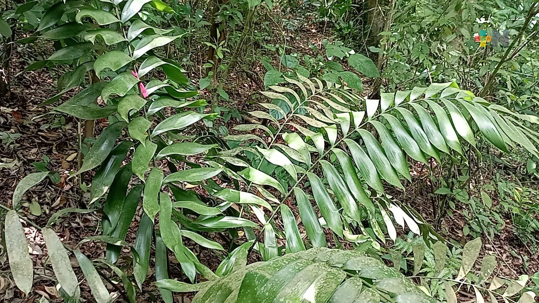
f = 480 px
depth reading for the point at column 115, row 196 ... 1.37 meters.
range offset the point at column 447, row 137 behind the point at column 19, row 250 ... 0.32 meters.
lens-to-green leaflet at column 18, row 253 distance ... 1.07 meters.
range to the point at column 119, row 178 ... 1.40 meters.
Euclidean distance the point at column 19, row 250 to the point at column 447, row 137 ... 1.16 meters.
